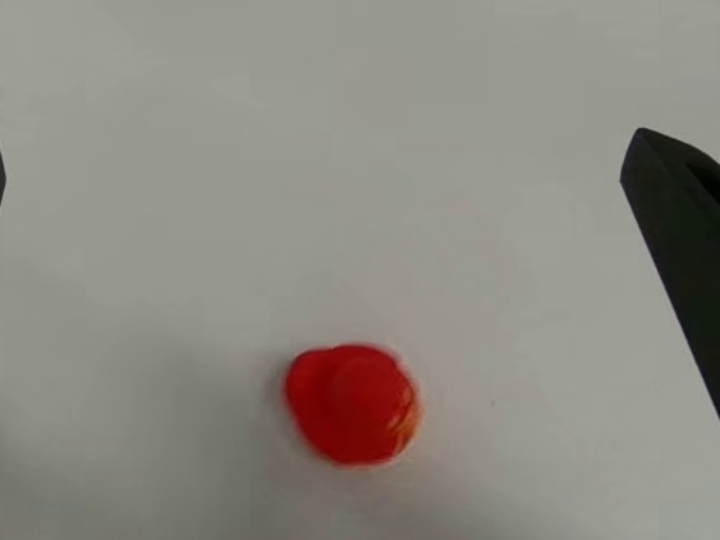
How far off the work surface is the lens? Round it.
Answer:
32 cm.
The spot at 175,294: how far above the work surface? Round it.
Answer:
0 cm.
